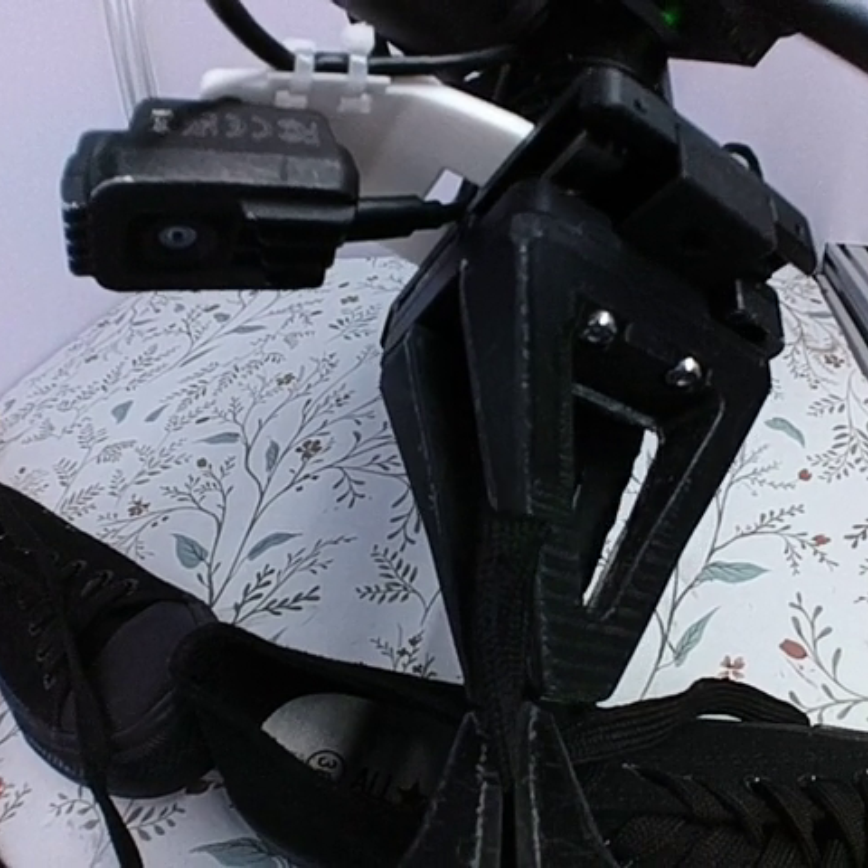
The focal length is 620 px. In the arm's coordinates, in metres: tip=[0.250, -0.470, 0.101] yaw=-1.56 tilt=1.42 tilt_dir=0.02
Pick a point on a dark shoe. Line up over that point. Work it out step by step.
Dark shoe: at (353, 764)
Where the gripper would land: below the image
Offset right in the image ≈ -0.054 m
Offset up in the image ≈ 0.029 m
Image right, in the arm's axes = (cos(yaw), sin(yaw)) = (cos(-1.56), sin(-1.56)) = (0.011, -1.000)
Image up, in the arm's axes = (-sin(yaw), cos(yaw)) = (1.000, 0.011)
Move = offset right × image right + offset up × image up = -0.054 × (0.011, -1.000) + 0.029 × (1.000, 0.011) = (0.028, 0.054) m
New position = tip + move = (0.250, -0.470) + (0.028, 0.054) = (0.278, -0.416) m
Distance to move = √(0.028² + 0.054²) = 0.061 m
Lined up already (within 0.02 m)? 0.061 ≥ 0.02, so no
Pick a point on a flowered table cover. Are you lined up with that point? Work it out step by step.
Flowered table cover: at (208, 433)
Where the gripper would land: below the image
Offset right in the image ≈ -0.196 m
Offset up in the image ≈ 0.242 m
Image right, in the arm's axes = (cos(yaw), sin(yaw)) = (cos(-1.56), sin(-1.56)) = (0.011, -1.000)
Image up, in the arm's axes = (-sin(yaw), cos(yaw)) = (1.000, 0.011)
Move = offset right × image right + offset up × image up = -0.196 × (0.011, -1.000) + 0.242 × (1.000, 0.011) = (0.240, 0.199) m
New position = tip + move = (0.250, -0.470) + (0.240, 0.199) = (0.490, -0.271) m
Distance to move = √(0.240² + 0.199²) = 0.312 m
Lined up (within 0.02 m)? 0.312 ≥ 0.02, so no
